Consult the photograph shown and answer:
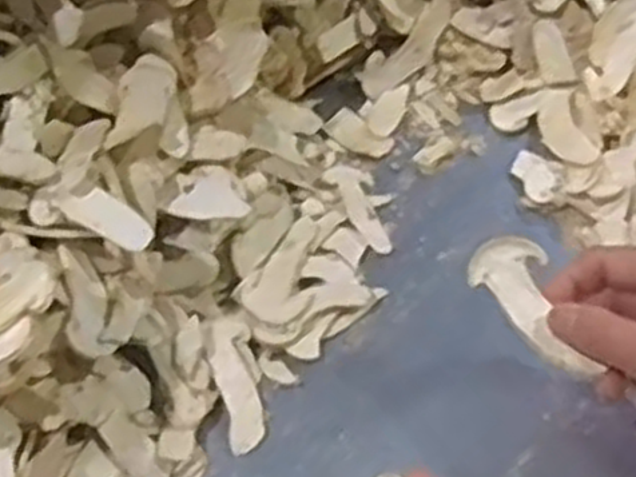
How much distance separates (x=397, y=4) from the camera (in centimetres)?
64.7

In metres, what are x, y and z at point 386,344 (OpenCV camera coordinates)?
(0.039, 0.060, 0.576)

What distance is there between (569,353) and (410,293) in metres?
0.127

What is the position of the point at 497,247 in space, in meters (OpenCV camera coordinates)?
(0.089, 0.005, 0.505)

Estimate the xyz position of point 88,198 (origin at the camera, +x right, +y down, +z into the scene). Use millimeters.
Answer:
(-113, -20, 497)

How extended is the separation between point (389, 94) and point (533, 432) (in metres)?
0.237

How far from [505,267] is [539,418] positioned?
0.099 meters

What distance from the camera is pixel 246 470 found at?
0.543 m

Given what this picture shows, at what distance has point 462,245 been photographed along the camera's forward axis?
0.610 metres

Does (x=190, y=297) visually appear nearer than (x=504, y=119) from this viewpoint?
Yes

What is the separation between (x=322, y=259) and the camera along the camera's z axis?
0.594 meters

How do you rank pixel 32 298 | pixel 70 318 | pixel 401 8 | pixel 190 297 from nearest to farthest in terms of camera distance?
1. pixel 32 298
2. pixel 70 318
3. pixel 190 297
4. pixel 401 8

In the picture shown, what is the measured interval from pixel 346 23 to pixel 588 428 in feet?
0.935

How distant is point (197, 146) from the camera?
0.549m

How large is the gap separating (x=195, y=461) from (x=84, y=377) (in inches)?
2.98

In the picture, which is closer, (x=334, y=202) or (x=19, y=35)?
(x=19, y=35)

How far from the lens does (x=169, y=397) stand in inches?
21.43

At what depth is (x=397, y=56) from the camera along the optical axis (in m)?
0.658

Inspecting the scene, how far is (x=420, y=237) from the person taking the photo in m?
0.611

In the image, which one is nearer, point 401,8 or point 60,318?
point 60,318

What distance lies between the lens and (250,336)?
1.861 feet

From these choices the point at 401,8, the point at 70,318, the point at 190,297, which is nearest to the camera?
the point at 70,318
